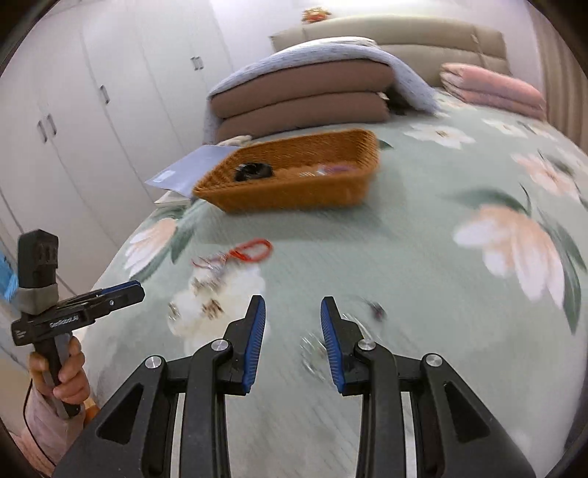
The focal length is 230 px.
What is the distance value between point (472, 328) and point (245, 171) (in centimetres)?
37.5

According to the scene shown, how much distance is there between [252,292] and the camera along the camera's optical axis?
236mm

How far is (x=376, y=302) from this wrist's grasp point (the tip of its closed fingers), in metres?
0.095

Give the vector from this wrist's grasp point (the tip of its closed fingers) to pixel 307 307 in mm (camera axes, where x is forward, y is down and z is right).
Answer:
(76, 21, 13)

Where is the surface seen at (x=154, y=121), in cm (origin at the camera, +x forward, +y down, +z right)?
(104.1, -75.7, -84.9)

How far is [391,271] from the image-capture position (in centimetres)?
20.6

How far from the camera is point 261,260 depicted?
26.7 cm

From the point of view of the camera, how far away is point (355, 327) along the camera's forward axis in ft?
0.307

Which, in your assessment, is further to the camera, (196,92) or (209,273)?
(196,92)

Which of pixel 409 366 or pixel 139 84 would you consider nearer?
pixel 409 366

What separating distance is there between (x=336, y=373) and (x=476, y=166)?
44.1 centimetres

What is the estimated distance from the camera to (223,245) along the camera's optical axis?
1.020ft

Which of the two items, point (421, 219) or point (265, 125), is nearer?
point (421, 219)

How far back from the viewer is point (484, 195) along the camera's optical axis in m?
0.239

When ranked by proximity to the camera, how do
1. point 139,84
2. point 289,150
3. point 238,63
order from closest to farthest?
1. point 289,150
2. point 139,84
3. point 238,63

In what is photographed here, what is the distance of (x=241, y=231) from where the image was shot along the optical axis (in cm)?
32.3

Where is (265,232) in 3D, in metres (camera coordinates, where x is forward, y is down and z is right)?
(0.305, -0.017, -0.036)

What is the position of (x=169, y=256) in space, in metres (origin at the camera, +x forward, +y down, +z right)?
(0.334, 0.018, -0.204)

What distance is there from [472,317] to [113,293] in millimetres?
334

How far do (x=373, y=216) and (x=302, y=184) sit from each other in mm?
98

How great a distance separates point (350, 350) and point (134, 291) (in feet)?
0.737

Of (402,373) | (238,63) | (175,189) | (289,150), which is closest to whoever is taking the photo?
(402,373)

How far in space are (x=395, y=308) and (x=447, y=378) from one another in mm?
129

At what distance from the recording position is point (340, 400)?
5.33 inches

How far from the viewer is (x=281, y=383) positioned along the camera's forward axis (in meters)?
0.157

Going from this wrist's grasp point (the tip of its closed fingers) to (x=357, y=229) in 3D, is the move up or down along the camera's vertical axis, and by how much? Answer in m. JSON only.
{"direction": "up", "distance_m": 0.054}

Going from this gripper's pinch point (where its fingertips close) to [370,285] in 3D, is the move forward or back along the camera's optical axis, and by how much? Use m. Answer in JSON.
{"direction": "forward", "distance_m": 0.073}
